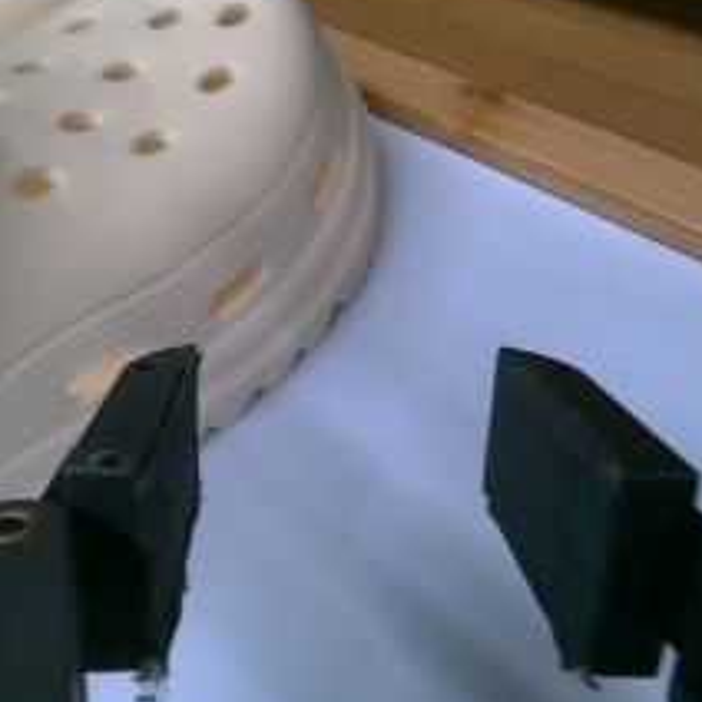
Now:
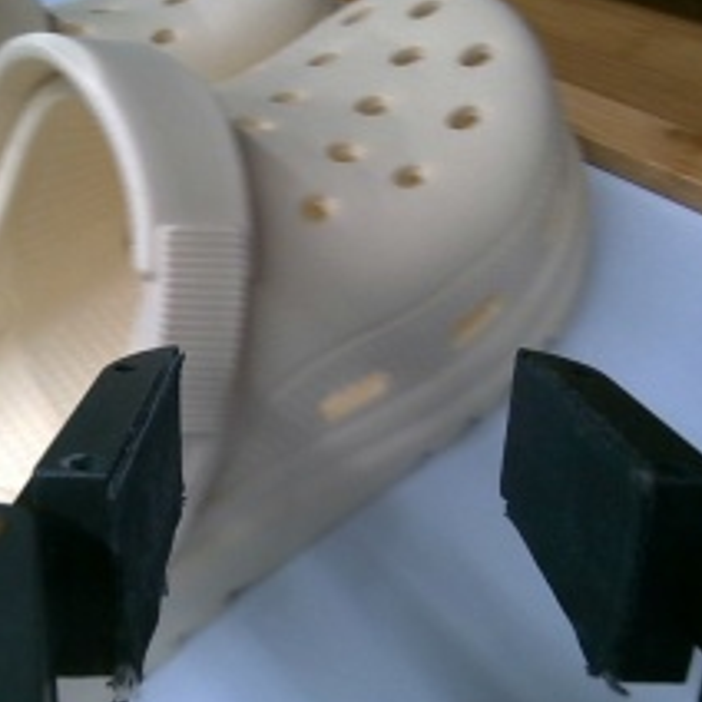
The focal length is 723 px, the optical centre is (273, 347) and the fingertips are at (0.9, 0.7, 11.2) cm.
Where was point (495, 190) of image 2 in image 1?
[243, 152]
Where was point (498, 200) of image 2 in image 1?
[246, 162]
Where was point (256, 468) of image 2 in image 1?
out of view
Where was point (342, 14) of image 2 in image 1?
out of view
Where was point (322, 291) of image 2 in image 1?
[45, 268]
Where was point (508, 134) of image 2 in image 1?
[261, 94]
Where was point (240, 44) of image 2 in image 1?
[9, 13]
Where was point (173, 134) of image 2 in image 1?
out of view
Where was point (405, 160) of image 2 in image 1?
[148, 126]
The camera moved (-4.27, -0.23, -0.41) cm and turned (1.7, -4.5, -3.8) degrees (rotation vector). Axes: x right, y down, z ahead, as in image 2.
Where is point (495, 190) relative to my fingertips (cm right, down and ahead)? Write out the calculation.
Match in image 1: (243, 152)
Lens distortion: small
Corrected for the turn = (243, 152) rotated by (-1.7, 4.5, 3.8) degrees = (312, 175)
Disparity in x = 312 - 495 = -183 px
Pixels from centre = 312 - 273 = 39 px
Depth = (focal length · move right - pixels from centre · move ahead) / disparity = (723 · (-4.27) - 39 · (-0.41)) / (-183) = (-3087.21 - (-15.99)) / (-183) = -3071.22 / (-183) = 16.8 cm
Right of the camera = (x - centre x) · depth / focal length = (495 - 273) · 16.8 / 723 = 5.2 cm
Down from the camera = (y - centre y) · depth / focal length = (190 - 347) · 16.8 / 723 = -3.6 cm
From the fingertips = (right, down, depth) - fingertips = (5.2, -3.6, 16.8) - (0.9, 0.7, 11.2) = (4.3, -4.3, 5.6) cm
If I closed now, would that point be between the fingertips? no
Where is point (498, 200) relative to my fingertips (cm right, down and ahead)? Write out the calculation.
Match in image 1: (246, 162)
Lens distortion: small
Corrected for the turn = (246, 162) rotated by (-1.7, 4.5, 3.8) degrees = (314, 185)
Disparity in x = 314 - 498 = -184 px
Pixels from centre = 314 - 273 = 41 px
Depth = (focal length · move right - pixels from centre · move ahead) / disparity = (723 · (-4.27) - 41 · (-0.41)) / (-184) = (-3087.21 - (-16.81)) / (-184) = -3070.4 / (-184) = 16.7 cm
Right of the camera = (x - centre x) · depth / focal length = (498 - 273) · 16.7 / 723 = 5.2 cm
Down from the camera = (y - centre y) · depth / focal length = (200 - 347) · 16.7 / 723 = -3.4 cm
From the fingertips = (right, down, depth) - fingertips = (5.2, -3.4, 16.7) - (0.9, 0.7, 11.2) = (4.3, -4.1, 5.5) cm
If I closed now, would that point be between the fingertips? no
